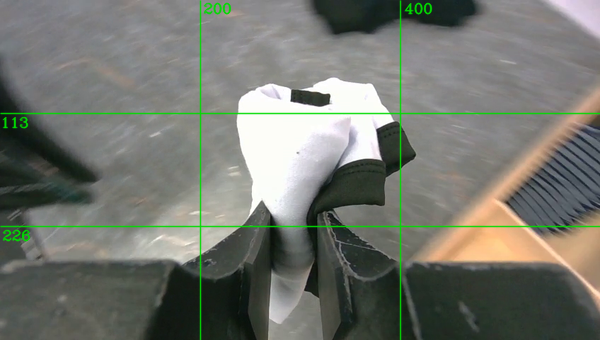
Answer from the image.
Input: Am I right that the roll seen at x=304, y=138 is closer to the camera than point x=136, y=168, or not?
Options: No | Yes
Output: Yes
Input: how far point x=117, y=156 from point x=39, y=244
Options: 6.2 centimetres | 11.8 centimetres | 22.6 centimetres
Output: 11.8 centimetres
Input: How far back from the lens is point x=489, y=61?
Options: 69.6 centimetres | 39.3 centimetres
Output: 39.3 centimetres
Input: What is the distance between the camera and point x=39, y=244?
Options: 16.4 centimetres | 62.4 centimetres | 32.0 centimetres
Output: 32.0 centimetres
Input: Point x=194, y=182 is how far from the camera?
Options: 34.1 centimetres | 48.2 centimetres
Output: 34.1 centimetres
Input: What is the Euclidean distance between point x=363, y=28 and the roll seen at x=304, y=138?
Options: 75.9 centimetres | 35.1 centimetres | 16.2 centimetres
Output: 35.1 centimetres
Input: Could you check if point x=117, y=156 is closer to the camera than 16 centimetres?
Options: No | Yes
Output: No
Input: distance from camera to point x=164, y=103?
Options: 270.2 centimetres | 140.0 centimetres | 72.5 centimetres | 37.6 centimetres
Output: 37.6 centimetres
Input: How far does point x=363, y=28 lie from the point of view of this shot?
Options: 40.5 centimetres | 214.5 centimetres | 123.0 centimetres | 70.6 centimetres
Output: 40.5 centimetres
